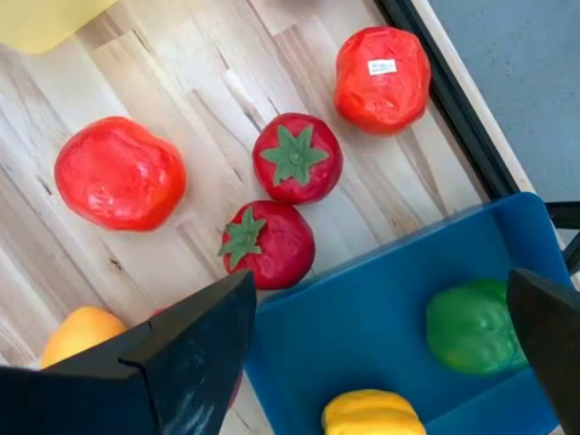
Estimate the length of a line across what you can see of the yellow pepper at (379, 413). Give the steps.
True size: about 7.3 cm
Opposite edges: (323, 413), (415, 413)
Apparent size = 415 - 323 = 92 px
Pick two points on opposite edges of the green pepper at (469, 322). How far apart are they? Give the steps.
True size: about 6.9 cm
Opposite edges: (459, 283), (483, 375)
Apparent size = sqrt((483 - 459)^2 + (375 - 283)^2) = 95 px
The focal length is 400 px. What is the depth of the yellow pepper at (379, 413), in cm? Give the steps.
Depth = focal length * true size / apparent size = 400 * 7.3 / 92 = 31.7 cm
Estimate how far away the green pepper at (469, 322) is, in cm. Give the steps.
Depth = focal length * true size / apparent size = 400 * 6.9 / 95 = 29.1 cm
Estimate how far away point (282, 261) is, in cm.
26.9
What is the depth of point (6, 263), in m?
0.29
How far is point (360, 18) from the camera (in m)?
0.34
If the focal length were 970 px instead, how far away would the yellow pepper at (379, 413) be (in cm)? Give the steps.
Depth = focal length * true size / apparent size = 970 * 7.3 / 92 = 77.0 cm
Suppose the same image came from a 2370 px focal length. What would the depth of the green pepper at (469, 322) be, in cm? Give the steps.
Depth = focal length * true size / apparent size = 2370 * 6.9 / 95 = 172.1 cm
